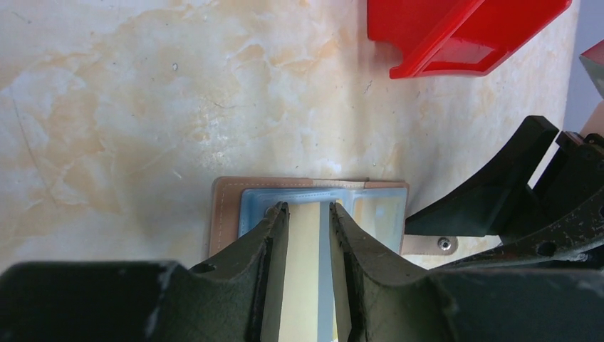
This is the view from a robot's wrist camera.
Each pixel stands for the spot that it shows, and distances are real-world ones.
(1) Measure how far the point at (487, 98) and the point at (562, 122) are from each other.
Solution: The distance separating the point at (487, 98) and the point at (562, 122) is roughly 0.381m.
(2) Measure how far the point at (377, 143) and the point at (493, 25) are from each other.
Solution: The distance separating the point at (377, 143) and the point at (493, 25) is roughly 0.118m.
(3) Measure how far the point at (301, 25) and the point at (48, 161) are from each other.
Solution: The distance separating the point at (301, 25) and the point at (48, 161) is roughly 0.124m.
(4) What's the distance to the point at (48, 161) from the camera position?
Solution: The depth at the point at (48, 161) is 0.100m.
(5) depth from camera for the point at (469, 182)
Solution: The range from the camera to the point at (469, 182) is 0.226m.
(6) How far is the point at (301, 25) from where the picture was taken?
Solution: The camera is separated from the point at (301, 25) by 0.158m.
